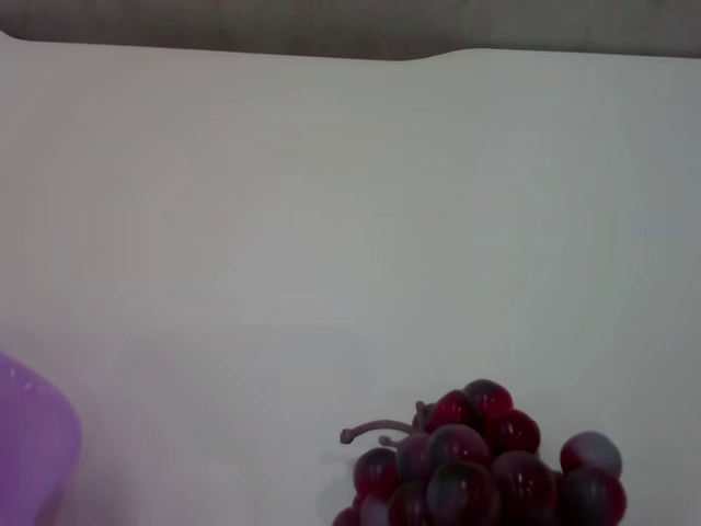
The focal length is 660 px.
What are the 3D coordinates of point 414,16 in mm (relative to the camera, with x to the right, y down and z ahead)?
(42, -183, 494)

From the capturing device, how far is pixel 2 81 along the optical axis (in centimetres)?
48.1

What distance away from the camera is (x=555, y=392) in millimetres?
267

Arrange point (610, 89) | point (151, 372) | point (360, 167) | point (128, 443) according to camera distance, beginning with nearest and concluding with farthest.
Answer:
point (128, 443), point (151, 372), point (360, 167), point (610, 89)

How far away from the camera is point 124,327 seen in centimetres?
30.1

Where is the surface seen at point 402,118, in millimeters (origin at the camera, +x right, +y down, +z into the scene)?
(29, -93, 425)

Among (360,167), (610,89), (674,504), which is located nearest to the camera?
(674,504)

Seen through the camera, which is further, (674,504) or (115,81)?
(115,81)

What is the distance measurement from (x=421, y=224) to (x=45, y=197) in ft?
0.694

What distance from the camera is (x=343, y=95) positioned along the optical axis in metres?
0.450

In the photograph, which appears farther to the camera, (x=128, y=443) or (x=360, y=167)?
(x=360, y=167)

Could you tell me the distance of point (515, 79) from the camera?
0.457 meters

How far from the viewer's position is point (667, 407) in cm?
26.0

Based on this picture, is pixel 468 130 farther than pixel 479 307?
Yes

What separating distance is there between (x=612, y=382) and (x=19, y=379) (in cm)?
22.0

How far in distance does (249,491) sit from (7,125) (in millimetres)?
323

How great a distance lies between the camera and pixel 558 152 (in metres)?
0.390

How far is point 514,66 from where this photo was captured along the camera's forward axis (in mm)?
470

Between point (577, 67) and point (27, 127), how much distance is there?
1.217 ft

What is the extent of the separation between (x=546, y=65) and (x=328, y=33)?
168 millimetres

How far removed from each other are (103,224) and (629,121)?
0.316 metres

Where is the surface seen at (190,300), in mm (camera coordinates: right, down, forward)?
(-79, 17, 312)

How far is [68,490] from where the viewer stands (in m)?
0.244
